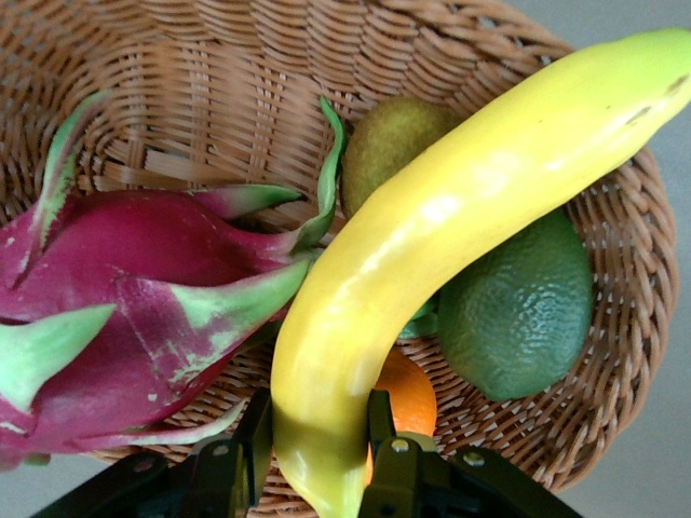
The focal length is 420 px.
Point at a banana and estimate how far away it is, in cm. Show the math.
Pixel: (432, 237)
Edge pixels: (278, 460), (616, 41)
Apparent size = √((616 - 278)² + (460 - 41)²) = 538 px
True size ≈ 17.2 cm
Depth = focal length · true size / apparent size = 420 · 17.2 / 538 = 13.4 cm
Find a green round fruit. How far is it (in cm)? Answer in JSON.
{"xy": [518, 313], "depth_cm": 15.6}
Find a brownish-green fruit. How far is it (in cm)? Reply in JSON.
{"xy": [394, 135], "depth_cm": 16.3}
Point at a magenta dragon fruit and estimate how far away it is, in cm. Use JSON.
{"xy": [119, 270], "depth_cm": 14.4}
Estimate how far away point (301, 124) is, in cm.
21.3
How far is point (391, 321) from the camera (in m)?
0.136
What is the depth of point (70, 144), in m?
0.145
